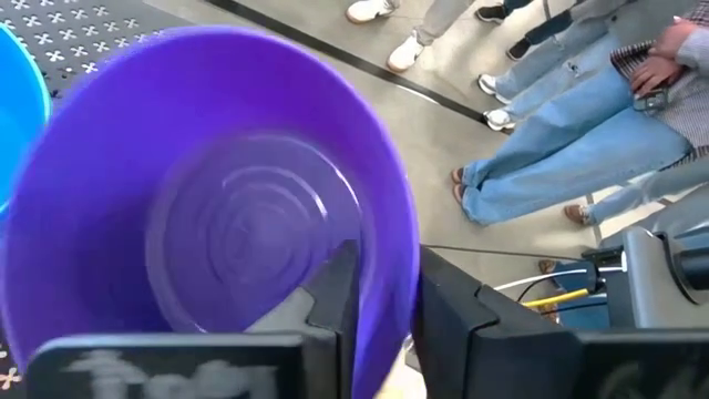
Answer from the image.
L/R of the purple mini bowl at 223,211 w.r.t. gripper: left
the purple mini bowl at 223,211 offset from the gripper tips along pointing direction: 32 mm
